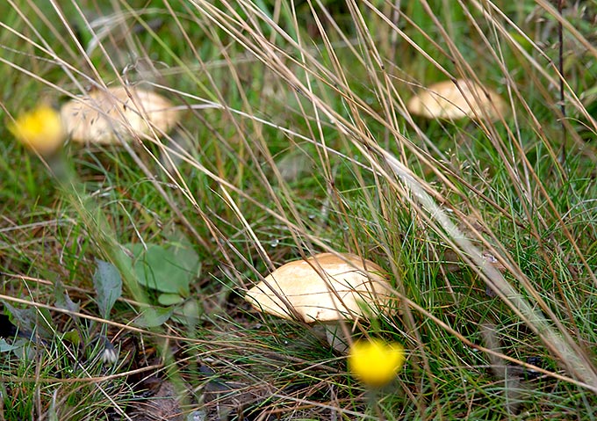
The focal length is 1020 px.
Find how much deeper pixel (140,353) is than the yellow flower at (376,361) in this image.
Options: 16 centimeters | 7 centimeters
16 centimeters
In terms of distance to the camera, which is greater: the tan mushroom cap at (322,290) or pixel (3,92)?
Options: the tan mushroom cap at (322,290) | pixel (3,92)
pixel (3,92)
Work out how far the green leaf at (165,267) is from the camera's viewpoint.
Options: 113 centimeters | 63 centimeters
63 centimeters
